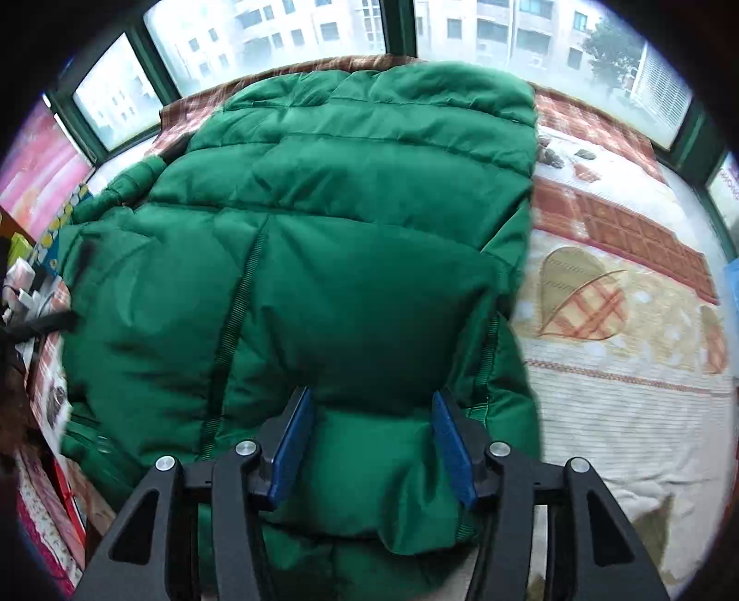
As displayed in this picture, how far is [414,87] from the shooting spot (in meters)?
0.249

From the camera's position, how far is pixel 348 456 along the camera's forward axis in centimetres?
11.6

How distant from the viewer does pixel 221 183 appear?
8.27 inches

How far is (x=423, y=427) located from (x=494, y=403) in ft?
0.117

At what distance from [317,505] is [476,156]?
253mm

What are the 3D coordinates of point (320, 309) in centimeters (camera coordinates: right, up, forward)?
(-2.4, 0.4, 13.4)

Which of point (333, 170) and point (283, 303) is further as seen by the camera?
point (333, 170)

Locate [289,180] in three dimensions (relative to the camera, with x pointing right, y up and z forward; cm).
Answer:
(-6.2, 10.5, 19.1)

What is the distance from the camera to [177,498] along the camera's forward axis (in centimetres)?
5.1

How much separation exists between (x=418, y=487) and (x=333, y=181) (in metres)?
0.192

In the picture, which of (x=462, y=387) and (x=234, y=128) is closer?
(x=462, y=387)

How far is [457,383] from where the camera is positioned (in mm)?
128

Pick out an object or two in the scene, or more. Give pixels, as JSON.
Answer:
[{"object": "jacket", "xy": [350, 213]}, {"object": "bedspread", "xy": [623, 323]}]

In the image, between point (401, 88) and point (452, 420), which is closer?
point (452, 420)

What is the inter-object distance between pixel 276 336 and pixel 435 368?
7.8cm

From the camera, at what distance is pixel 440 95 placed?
240mm

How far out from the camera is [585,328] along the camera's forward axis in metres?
0.161

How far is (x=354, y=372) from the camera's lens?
131 mm
